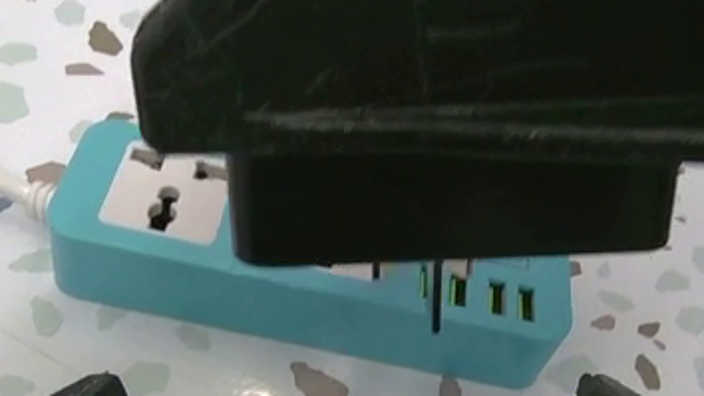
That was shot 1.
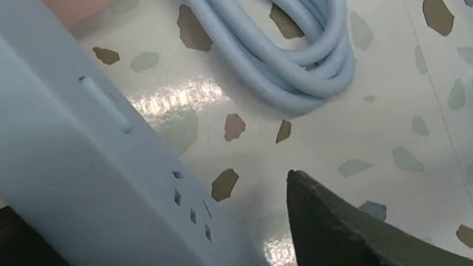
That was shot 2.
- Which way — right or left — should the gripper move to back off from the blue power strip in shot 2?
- right
